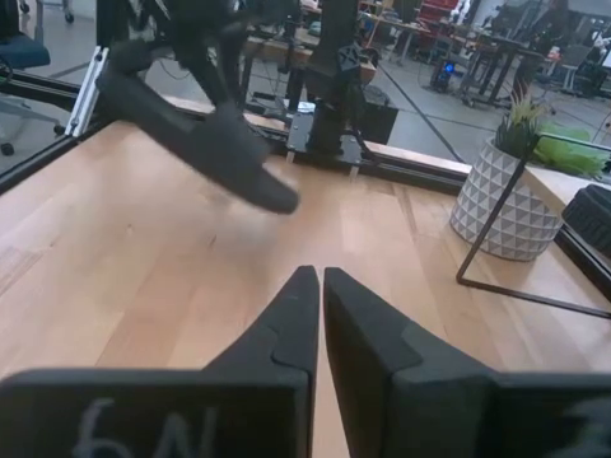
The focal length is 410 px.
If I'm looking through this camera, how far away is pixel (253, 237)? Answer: Roughly 45.6cm from the viewpoint.
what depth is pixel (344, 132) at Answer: The camera is 68.0cm from pixel (344, 132).
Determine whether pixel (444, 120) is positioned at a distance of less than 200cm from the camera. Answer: No
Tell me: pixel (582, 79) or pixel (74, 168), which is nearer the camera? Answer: It looks like pixel (74, 168) is nearer.
